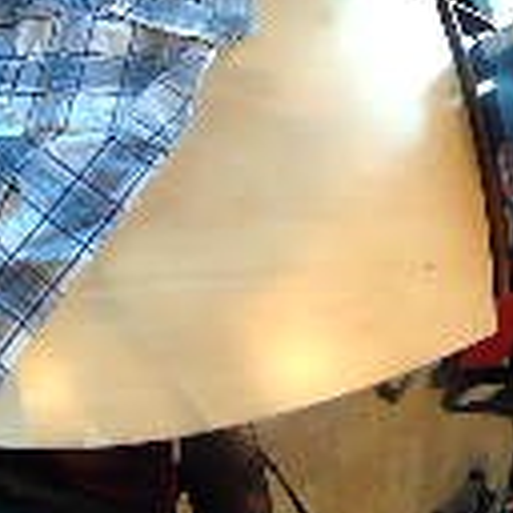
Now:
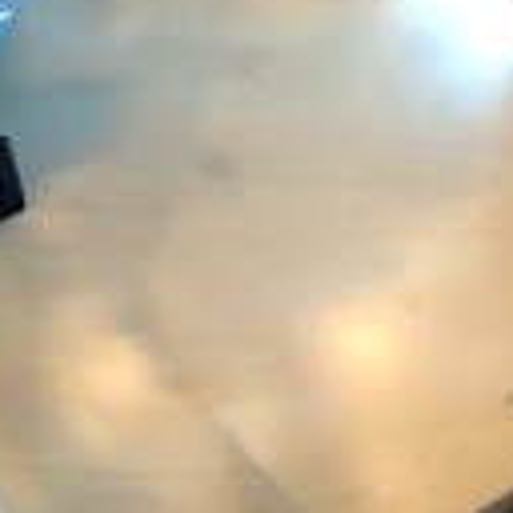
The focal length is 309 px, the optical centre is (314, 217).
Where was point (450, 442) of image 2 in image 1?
[400, 286]
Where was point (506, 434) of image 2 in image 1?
[438, 293]
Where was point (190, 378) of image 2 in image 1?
[225, 206]
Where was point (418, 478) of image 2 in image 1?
[384, 314]
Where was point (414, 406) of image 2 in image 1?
[372, 249]
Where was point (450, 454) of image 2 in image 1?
[402, 297]
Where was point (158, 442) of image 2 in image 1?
[194, 266]
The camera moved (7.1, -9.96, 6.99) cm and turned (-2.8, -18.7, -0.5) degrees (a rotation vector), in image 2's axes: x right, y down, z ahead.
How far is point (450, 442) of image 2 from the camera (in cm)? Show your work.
Same point in image 1: (400, 286)
Lens distortion: too large to triangulate
Estimated depth ≈ 16.7 cm
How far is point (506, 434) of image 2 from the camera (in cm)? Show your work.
Same point in image 1: (438, 293)
Lens distortion: too large to triangulate
Estimated depth ≈ 17.8 cm
